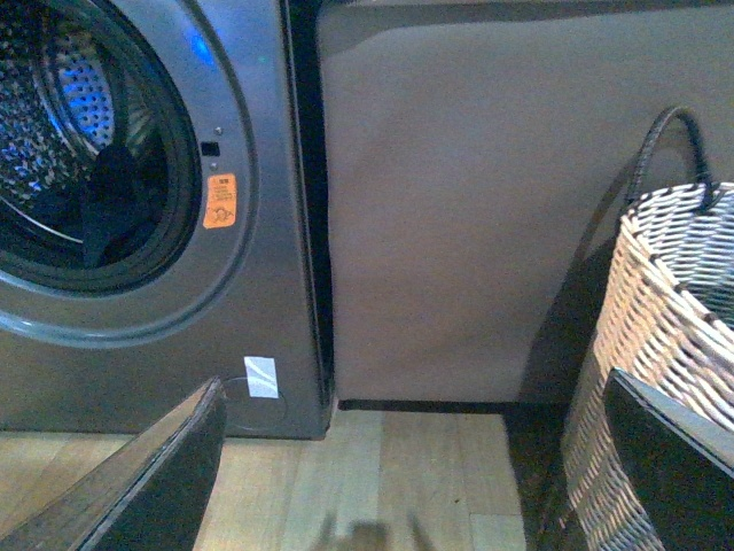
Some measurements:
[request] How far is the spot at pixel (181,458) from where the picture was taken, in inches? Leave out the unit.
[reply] 3.1
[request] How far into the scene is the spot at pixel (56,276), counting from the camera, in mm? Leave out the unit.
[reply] 589
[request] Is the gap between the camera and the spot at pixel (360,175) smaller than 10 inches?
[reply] no
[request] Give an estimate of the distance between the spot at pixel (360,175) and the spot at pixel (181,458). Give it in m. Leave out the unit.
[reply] 0.428
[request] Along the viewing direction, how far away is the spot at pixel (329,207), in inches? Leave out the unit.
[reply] 20.2
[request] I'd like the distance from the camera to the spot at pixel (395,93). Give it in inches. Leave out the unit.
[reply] 16.8
